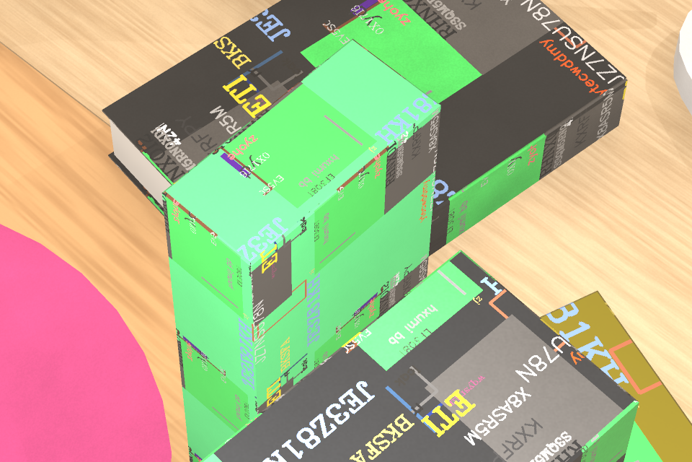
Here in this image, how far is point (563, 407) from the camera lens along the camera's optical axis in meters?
0.473

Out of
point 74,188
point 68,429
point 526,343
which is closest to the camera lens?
point 526,343

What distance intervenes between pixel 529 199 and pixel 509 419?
0.391m

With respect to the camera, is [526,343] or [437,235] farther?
[437,235]

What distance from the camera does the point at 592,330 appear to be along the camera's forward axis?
0.638m

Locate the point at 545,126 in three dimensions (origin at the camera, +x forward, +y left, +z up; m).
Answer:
(0.838, -0.079, 0.041)

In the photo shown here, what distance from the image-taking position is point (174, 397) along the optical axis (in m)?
0.805

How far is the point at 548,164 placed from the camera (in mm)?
858

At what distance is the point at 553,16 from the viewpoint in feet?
2.854

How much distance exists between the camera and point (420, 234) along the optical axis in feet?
2.328

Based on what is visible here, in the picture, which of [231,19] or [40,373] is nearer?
[40,373]

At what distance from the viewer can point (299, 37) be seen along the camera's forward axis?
2.828ft

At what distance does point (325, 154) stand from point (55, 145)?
253 mm

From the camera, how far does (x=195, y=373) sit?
2.346 ft

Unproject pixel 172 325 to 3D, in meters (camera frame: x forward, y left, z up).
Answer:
(0.823, 0.067, -0.037)

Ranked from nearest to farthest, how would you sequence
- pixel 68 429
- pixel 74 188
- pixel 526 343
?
pixel 526 343 → pixel 68 429 → pixel 74 188

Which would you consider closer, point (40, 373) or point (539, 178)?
point (40, 373)

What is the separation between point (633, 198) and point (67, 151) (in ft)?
0.762

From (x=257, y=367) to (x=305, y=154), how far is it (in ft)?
0.243

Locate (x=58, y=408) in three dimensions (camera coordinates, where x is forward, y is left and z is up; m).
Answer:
(0.791, 0.107, -0.066)

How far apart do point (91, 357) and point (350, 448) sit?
342 millimetres

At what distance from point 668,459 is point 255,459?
188 millimetres

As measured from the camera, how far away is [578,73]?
853 mm
